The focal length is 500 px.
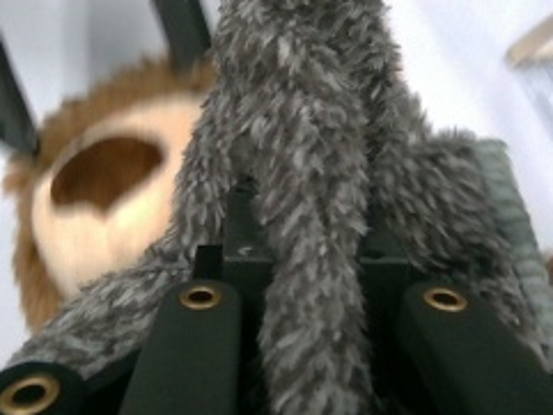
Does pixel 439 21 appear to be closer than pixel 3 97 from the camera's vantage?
No

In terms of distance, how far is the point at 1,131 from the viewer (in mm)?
130

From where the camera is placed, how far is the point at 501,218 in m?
0.10

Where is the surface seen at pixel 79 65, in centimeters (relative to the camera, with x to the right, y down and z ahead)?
(-11.0, -7.9, 26.5)

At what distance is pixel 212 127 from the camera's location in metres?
0.10

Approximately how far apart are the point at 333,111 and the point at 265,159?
14mm

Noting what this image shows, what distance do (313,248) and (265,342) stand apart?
0.01m

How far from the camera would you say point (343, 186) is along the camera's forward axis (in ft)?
0.26

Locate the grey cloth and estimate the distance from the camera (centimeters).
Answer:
(297, 79), 8.6 centimeters

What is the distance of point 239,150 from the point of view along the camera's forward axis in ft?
0.30

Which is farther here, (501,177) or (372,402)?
(501,177)

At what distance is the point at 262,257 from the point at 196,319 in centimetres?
1.6

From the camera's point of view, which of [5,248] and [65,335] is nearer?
[65,335]

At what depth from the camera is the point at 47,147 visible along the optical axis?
0.14 meters

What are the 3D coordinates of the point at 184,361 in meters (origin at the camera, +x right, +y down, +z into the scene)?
(-0.011, 0.018, 0.059)

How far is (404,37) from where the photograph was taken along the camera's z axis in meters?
0.29

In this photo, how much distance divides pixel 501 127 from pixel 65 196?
22.1 cm

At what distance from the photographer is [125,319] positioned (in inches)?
3.29
